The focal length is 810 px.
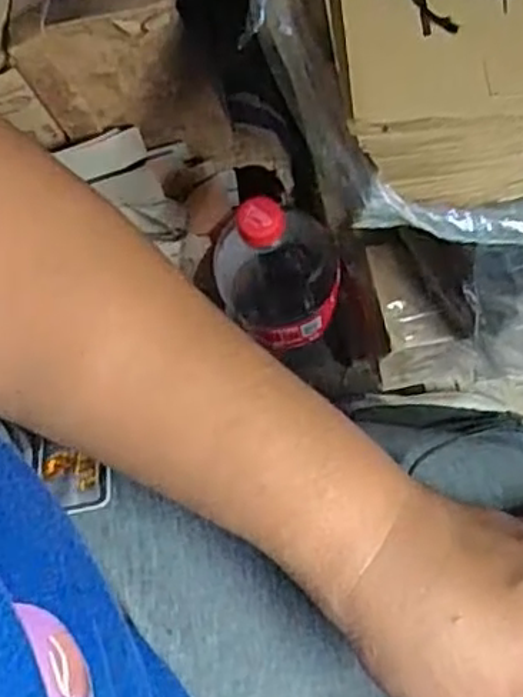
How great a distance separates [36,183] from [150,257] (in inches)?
1.71

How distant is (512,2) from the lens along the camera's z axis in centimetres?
36.2

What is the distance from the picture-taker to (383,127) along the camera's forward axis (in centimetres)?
35.2

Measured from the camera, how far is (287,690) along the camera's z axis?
0.997ft

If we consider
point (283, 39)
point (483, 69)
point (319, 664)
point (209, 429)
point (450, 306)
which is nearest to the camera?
point (209, 429)

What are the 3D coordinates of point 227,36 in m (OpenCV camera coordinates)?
(-0.024, -0.222, 0.568)

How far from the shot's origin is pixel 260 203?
0.506m

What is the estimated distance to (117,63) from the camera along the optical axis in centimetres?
51.4

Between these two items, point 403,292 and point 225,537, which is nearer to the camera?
point 225,537

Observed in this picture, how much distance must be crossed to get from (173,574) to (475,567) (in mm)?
114

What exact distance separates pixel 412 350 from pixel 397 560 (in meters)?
0.352

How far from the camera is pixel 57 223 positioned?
0.848ft

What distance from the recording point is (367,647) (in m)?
0.255

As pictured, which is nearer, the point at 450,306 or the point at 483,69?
the point at 483,69

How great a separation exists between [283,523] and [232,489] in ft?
0.063

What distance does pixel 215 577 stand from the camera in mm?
307

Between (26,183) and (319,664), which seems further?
(319,664)

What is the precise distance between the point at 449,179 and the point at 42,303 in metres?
0.204

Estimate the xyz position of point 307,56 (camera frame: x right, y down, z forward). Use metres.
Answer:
(0.023, -0.144, 0.392)

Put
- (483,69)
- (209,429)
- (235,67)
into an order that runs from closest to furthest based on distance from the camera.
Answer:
1. (209,429)
2. (483,69)
3. (235,67)

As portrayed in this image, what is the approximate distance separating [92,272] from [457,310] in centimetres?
34.9

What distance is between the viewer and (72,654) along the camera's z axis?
0.209m

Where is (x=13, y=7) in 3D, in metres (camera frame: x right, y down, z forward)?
(-0.152, -0.209, 0.494)
